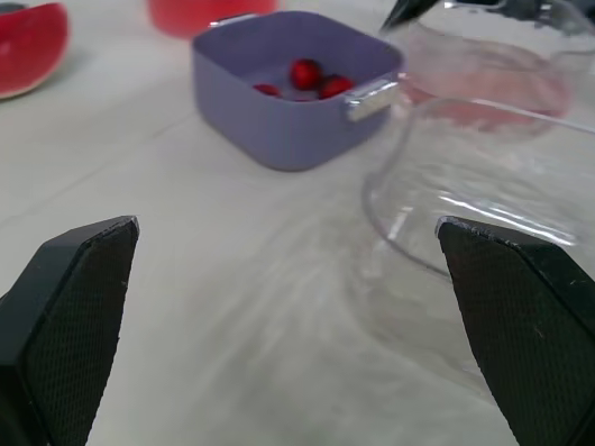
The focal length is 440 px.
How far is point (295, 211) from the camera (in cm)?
29.3
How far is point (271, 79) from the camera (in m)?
0.42
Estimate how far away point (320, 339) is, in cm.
22.4
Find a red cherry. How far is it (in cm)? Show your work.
Location: (305, 74)
Opposite edges: (290, 74), (322, 74)
Size in pixels = 322 - 290 = 32 px
True size ~ 3.0 cm
Distance from the camera = focal length * true size / size in pixels = 440 * 3.0 / 32 = 41.2 cm
